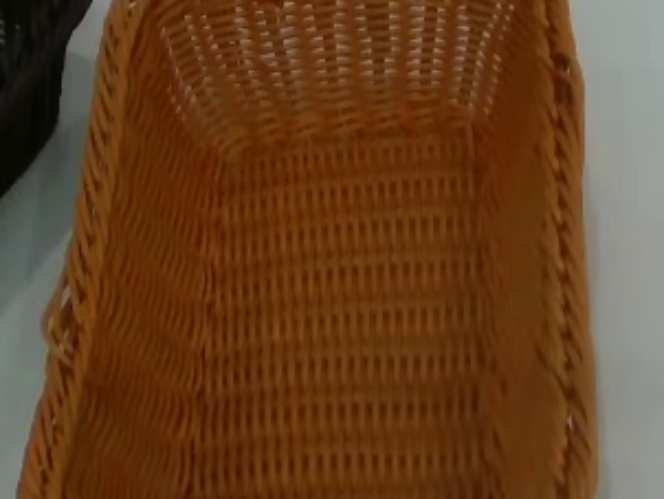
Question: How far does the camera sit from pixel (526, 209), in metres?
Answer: ~0.516 m

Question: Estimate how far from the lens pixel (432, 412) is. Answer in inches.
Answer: ~20.8 in

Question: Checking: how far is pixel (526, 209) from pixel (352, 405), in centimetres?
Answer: ~10.4 cm

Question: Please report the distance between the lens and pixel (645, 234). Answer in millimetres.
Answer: ~572 mm

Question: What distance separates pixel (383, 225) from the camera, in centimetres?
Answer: ~58.8 cm

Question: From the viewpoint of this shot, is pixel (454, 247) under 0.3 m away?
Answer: no

